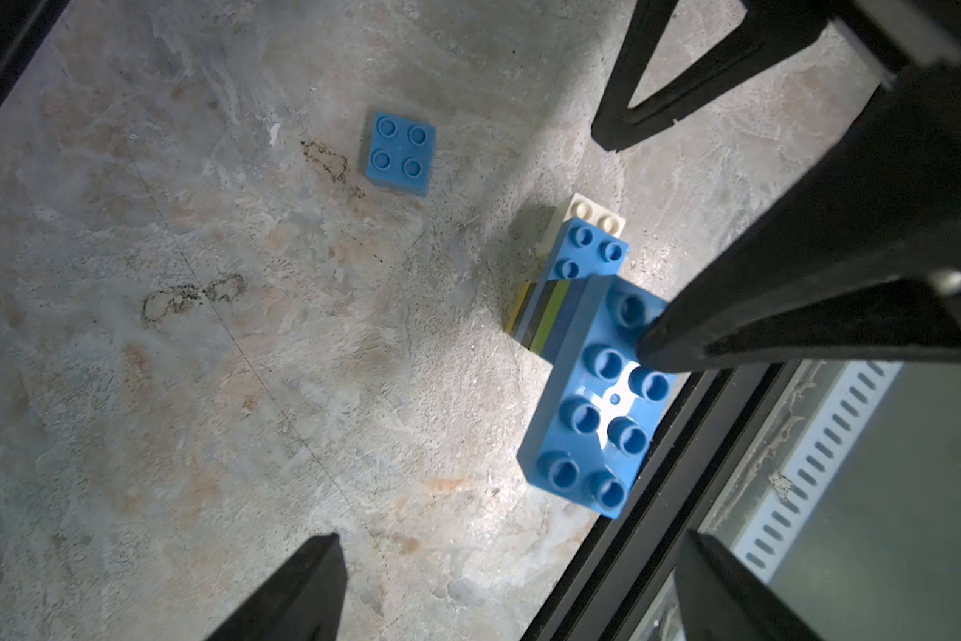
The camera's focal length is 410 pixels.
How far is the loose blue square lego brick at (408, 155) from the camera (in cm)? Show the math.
Physical size: about 3.3 cm
Edge pixels: (369, 148), (432, 160)
Size in pixels = sqrt((432 - 369)^2 + (160 - 148)^2) = 64 px
Depth = focal length * physical size / size in pixels = 410 * 3.3 / 64 = 21.1 cm
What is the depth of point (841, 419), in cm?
28.7
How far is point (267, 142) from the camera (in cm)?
22.4
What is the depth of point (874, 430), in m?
0.293
